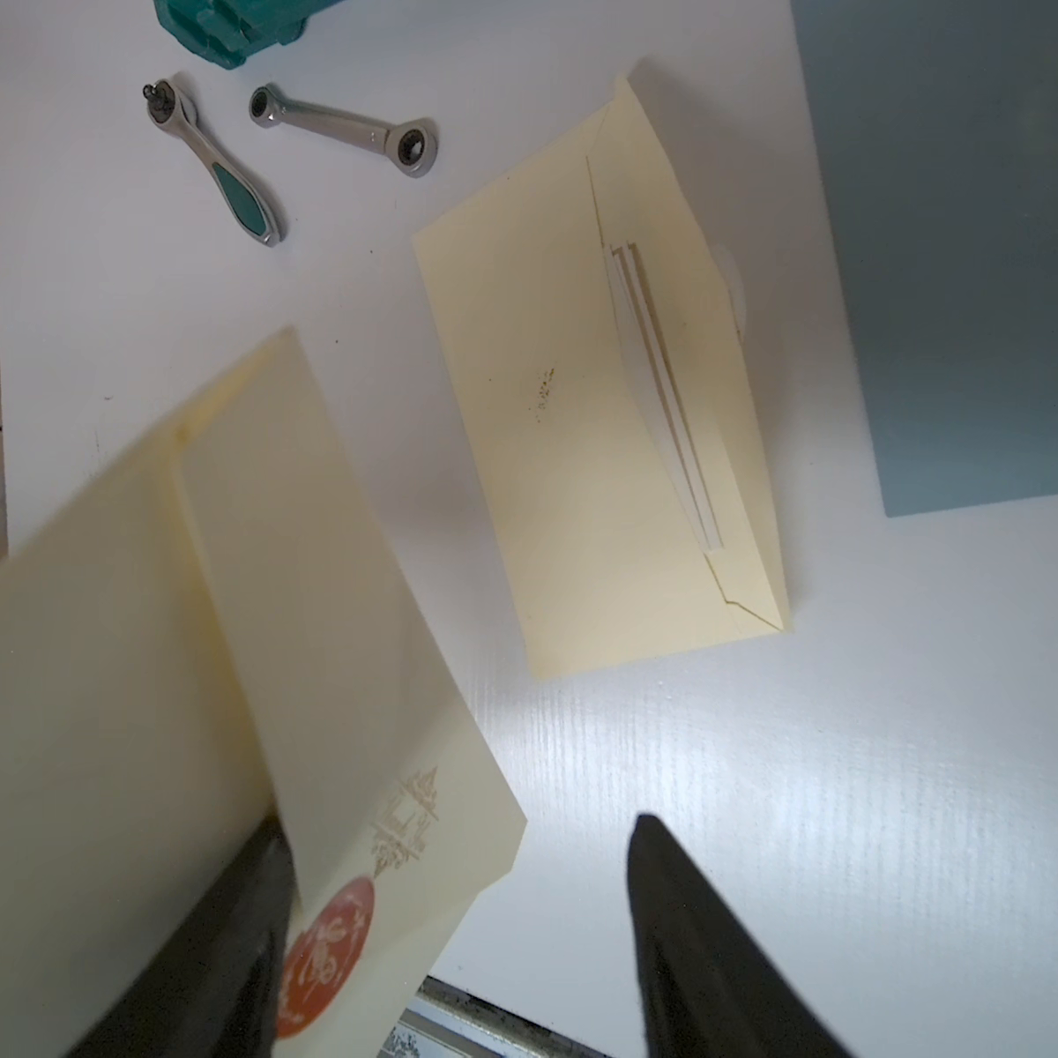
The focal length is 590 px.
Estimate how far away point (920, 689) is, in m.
0.212
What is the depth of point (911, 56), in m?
0.207
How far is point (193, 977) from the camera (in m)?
0.065
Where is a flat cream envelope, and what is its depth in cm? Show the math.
Location: (580, 438)
Opposite edges: (544, 150), (680, 652)
Apparent span = sqrt((680 - 544)**2 + (652 - 150)**2) = 520 px
Real span ~ 21.9 cm
Depth = focal length * real span / apparent span = 590 * 21.9 / 520 = 24.8 cm
